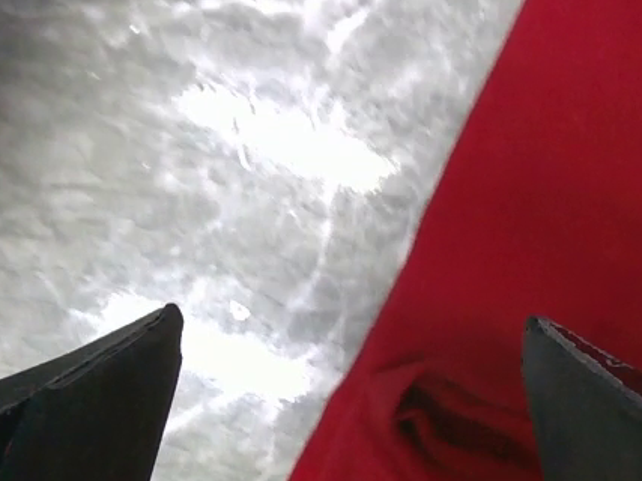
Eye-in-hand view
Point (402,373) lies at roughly 9.2 inches from the camera.
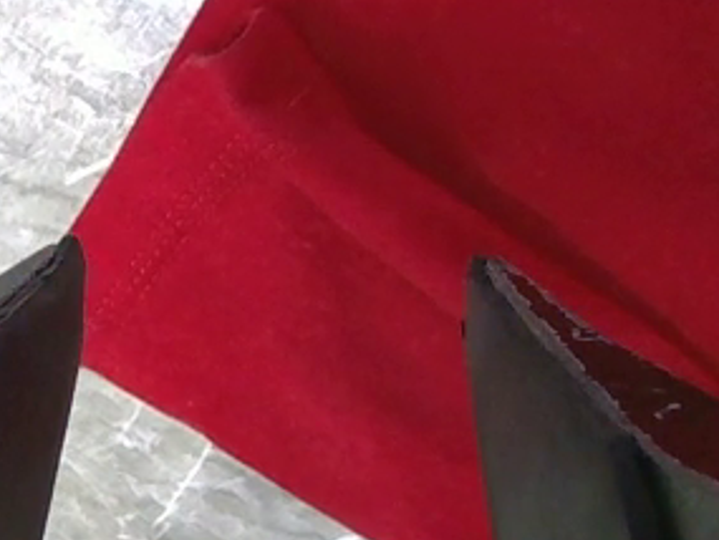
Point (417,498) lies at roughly 10.9 inches from the camera.
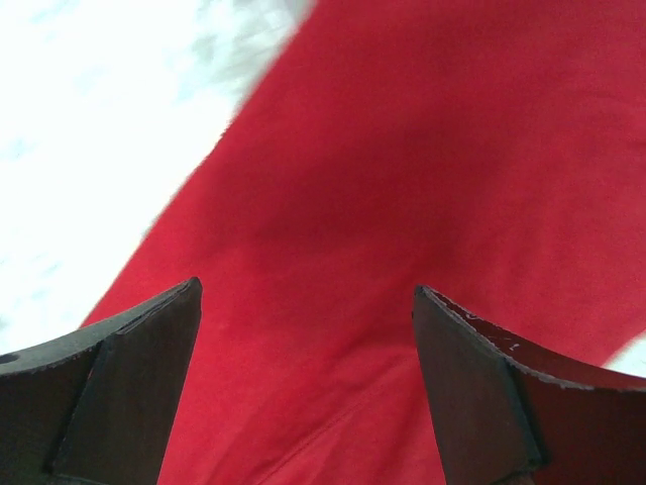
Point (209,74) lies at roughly 6.7 inches from the camera.
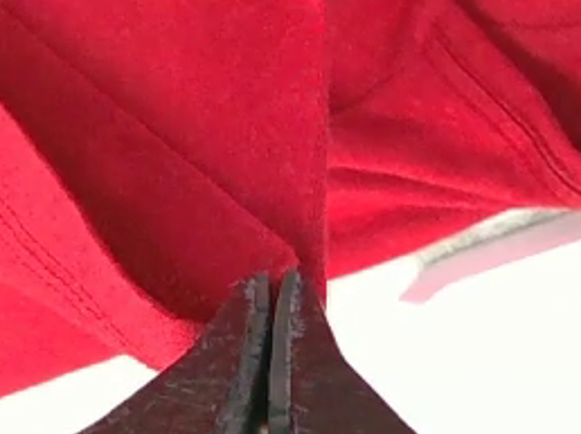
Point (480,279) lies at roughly 10.5 inches from the camera.
